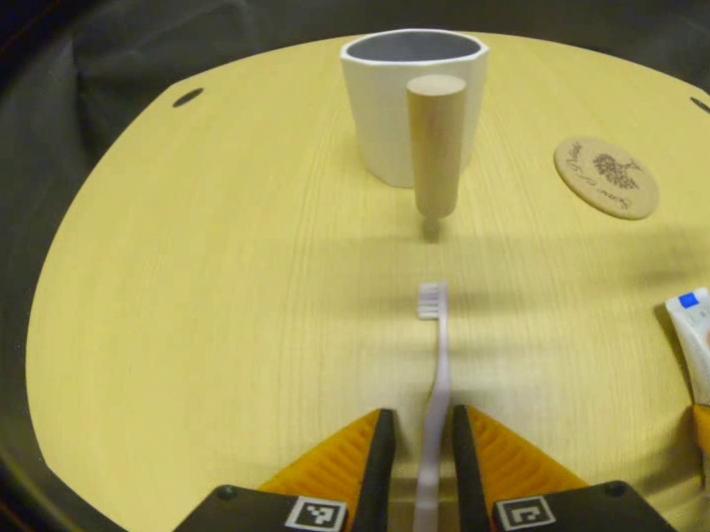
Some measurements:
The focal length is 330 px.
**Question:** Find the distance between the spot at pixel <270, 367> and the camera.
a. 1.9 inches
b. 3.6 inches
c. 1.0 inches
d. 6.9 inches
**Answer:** d

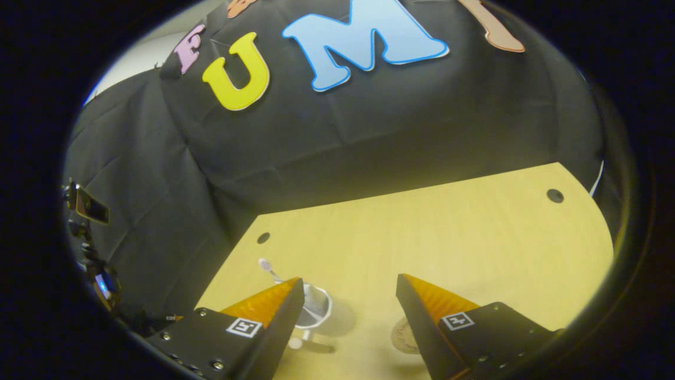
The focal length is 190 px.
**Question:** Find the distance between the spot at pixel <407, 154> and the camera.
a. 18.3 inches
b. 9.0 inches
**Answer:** a

